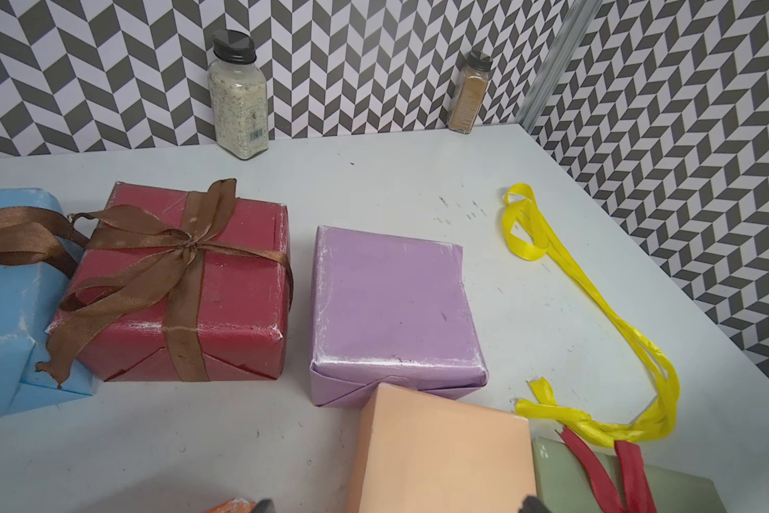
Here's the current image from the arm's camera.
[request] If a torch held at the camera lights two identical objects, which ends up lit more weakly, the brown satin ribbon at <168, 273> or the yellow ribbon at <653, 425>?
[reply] the yellow ribbon
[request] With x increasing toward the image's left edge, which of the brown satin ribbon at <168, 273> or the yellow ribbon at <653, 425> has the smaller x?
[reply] the yellow ribbon
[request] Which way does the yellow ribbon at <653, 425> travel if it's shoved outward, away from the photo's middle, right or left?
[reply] right
